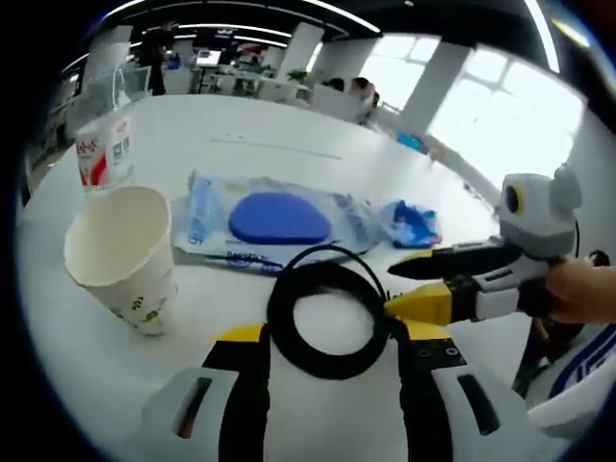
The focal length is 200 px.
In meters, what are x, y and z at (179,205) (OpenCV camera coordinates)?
(-0.165, -0.036, 0.181)

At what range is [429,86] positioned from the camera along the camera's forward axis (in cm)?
203.7

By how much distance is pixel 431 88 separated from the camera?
2.019 m

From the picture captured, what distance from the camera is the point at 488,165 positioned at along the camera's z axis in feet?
5.415

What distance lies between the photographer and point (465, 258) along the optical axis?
160mm

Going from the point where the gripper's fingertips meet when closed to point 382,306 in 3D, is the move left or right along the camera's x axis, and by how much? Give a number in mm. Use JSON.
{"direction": "right", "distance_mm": 53}

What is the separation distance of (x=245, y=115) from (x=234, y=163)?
13.10 inches

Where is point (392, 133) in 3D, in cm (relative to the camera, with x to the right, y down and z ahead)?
(64.1, -104.7, 179.3)

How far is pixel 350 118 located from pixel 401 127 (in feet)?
2.521

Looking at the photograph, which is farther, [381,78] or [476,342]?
[381,78]

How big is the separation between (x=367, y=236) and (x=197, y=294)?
0.189 metres

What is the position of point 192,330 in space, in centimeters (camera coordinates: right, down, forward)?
(-9.6, 6.6, 11.0)

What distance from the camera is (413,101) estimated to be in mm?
2331

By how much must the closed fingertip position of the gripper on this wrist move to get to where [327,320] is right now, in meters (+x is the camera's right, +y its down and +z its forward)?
(0.002, 0.018, 0.037)

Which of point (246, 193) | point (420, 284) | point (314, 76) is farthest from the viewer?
point (314, 76)

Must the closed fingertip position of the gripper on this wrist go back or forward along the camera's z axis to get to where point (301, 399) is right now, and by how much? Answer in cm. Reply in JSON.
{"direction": "back", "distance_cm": 1.9}

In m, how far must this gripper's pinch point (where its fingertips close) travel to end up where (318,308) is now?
0.044

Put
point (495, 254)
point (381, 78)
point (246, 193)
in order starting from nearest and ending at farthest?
1. point (495, 254)
2. point (246, 193)
3. point (381, 78)

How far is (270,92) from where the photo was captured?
2246 millimetres

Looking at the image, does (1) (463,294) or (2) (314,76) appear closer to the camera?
(1) (463,294)

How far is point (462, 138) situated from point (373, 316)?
8.658 ft

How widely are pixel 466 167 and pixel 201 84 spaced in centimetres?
383.5

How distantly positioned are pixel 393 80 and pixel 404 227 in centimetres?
366.5

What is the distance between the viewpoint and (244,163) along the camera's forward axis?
0.948ft

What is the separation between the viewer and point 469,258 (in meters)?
0.157

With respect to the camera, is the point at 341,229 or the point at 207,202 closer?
the point at 207,202

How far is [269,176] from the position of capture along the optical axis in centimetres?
28.6
